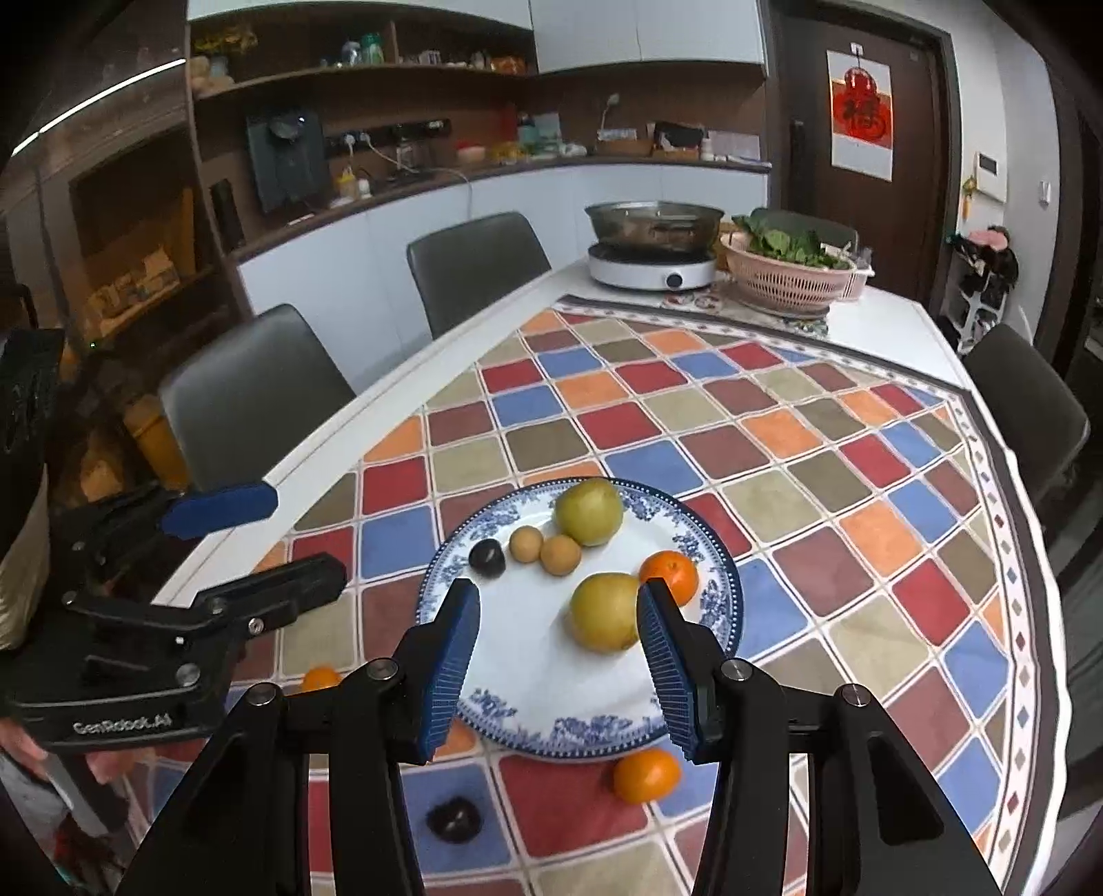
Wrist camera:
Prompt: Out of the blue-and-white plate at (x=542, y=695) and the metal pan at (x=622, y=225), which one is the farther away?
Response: The more distant is the metal pan.

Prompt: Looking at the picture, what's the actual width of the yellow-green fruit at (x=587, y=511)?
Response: Approximately 4.7 centimeters.

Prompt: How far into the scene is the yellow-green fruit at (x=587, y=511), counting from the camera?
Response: The camera is 29.0 centimeters from the yellow-green fruit at (x=587, y=511).

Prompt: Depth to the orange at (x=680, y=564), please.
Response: I'd estimate 25.7 centimeters.

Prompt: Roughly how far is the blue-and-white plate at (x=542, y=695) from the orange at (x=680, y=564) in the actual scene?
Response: That's roughly 11.8 centimeters.

